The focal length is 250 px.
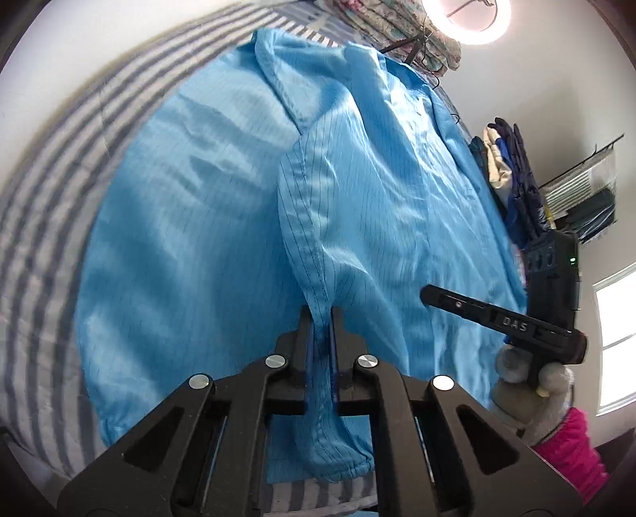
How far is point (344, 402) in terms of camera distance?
63mm

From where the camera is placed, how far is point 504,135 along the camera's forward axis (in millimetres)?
464

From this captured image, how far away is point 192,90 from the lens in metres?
0.164

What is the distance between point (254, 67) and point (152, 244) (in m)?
0.240

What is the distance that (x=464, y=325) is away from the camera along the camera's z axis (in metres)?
0.249

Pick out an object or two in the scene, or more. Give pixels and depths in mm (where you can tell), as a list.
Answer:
- ring light (465, 20)
- grey-and-white striped sheet (59, 167)
- floral quilt (397, 28)
- large light-blue pinstriped garment (223, 222): 145 mm

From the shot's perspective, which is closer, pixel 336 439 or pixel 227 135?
pixel 336 439

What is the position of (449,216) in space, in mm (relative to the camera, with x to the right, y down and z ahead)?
(195, -53, 325)

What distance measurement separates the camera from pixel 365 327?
0.140 meters

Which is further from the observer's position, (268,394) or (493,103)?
(493,103)

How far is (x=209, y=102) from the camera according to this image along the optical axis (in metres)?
0.169

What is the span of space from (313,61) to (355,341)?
0.338m

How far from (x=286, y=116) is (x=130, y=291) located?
0.201m

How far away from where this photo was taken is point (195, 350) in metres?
0.109

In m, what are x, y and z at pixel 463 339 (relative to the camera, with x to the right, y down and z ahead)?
(0.173, 0.105, 0.242)

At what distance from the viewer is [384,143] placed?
0.856 feet

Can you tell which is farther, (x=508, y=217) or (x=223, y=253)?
(x=508, y=217)

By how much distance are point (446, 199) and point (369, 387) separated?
1.166 feet
